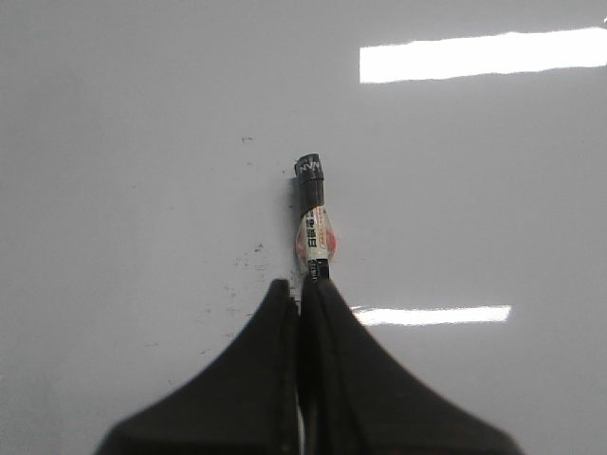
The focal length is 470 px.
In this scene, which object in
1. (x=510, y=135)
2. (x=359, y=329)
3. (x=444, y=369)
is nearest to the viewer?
(x=359, y=329)

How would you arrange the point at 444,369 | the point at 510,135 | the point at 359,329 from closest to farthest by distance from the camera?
1. the point at 359,329
2. the point at 444,369
3. the point at 510,135

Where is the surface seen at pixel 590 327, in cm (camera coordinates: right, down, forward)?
(20.6, 8.6, 34.0)

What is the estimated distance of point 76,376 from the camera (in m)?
0.338

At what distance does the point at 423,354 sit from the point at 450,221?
0.104m

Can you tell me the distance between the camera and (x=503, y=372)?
331mm

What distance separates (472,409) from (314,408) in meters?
0.283

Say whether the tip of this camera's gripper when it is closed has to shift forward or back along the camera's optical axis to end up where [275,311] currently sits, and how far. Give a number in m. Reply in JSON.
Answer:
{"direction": "back", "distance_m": 0.025}

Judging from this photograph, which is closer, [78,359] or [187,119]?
[78,359]

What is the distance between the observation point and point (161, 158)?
0.387 meters

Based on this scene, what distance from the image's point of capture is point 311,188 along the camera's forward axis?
0.355 metres

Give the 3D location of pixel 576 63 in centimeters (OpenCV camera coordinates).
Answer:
(22.8, -12.1, 39.5)

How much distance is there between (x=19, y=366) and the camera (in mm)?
342

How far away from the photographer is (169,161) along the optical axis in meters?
0.387

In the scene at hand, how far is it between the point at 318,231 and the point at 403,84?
152 millimetres

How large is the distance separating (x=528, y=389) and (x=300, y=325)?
29.8 cm

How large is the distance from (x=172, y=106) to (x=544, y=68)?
0.315m

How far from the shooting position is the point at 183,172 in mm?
384

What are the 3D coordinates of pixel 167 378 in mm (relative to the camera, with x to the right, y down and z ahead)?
(-98, 122, 336)

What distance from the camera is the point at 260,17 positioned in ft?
1.358

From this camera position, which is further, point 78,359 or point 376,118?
point 376,118

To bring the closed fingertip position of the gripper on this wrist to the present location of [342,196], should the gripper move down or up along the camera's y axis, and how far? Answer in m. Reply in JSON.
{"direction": "up", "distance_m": 0.042}

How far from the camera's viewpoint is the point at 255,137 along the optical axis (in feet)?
1.282

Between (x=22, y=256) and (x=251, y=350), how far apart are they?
0.358 m

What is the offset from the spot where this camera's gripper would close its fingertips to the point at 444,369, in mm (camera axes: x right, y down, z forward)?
(99, 81, 216)

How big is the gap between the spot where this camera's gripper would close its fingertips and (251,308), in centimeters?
24.2

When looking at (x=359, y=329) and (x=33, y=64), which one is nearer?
(x=359, y=329)
